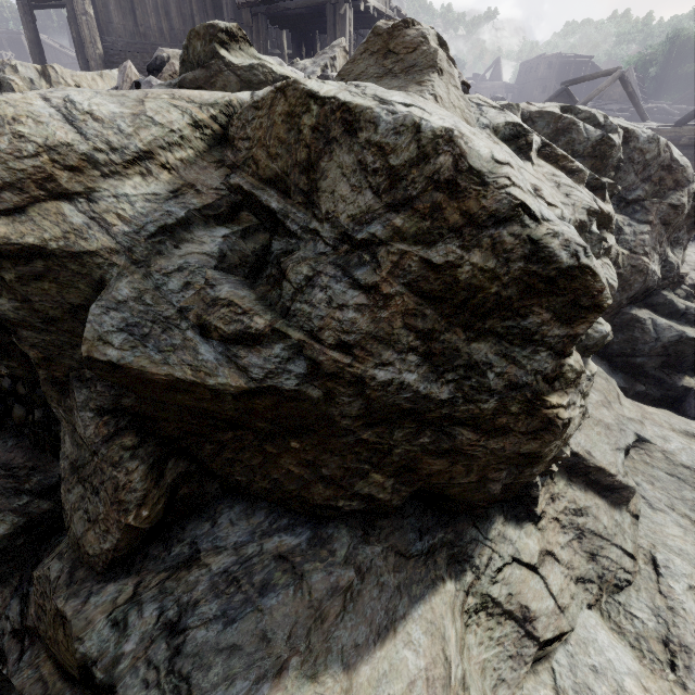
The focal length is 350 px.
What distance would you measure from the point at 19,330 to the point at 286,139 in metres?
2.48

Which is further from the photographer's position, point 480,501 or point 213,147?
point 480,501

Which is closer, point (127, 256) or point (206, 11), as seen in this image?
point (127, 256)

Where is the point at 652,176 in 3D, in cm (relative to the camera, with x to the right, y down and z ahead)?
(614, -345, 701)

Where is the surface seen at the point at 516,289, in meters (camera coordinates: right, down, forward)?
(1.17, -0.40, 2.41)

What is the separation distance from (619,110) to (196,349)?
51.7 m

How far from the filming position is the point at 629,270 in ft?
22.3

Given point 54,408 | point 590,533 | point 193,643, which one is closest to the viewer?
point 193,643

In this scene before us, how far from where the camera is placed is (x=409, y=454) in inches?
119

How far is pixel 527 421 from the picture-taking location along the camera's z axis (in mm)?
2787

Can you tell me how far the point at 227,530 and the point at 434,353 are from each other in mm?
2423

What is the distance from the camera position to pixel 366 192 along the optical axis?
242cm

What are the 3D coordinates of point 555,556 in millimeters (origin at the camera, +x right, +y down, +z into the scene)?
(2588, 2601, 4324)

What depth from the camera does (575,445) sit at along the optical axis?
4.97 m

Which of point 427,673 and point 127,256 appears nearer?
point 127,256

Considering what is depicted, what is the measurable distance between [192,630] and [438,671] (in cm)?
205

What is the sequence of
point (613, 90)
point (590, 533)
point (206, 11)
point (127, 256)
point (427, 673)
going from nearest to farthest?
point (127, 256), point (427, 673), point (590, 533), point (206, 11), point (613, 90)

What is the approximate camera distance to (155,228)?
242 cm

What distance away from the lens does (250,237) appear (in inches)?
104

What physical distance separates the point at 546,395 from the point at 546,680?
10.8ft

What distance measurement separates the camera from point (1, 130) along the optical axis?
2285 mm

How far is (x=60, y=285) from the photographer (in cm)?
244

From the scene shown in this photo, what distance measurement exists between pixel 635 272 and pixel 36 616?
33.3ft
